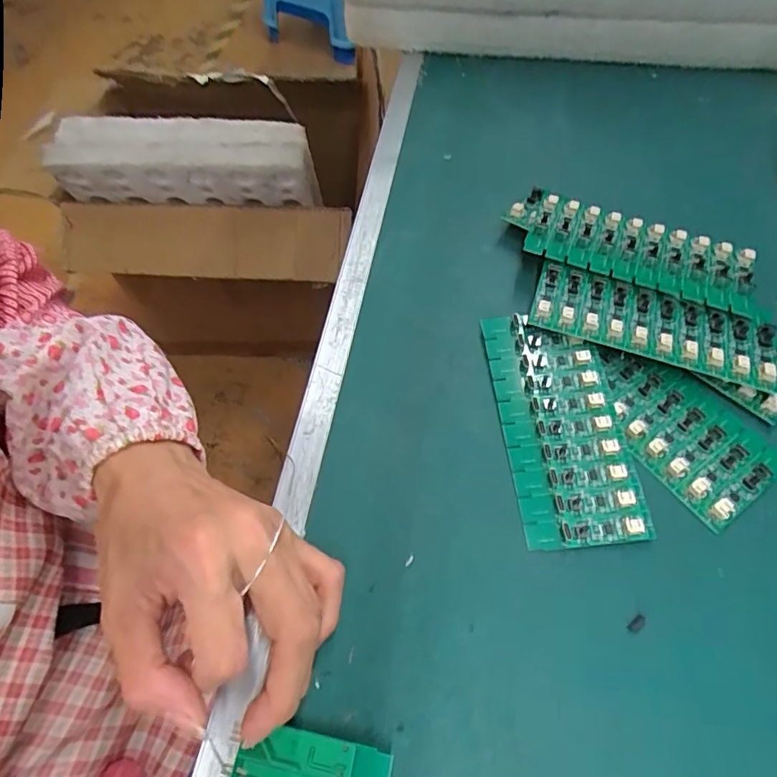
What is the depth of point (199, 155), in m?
0.78
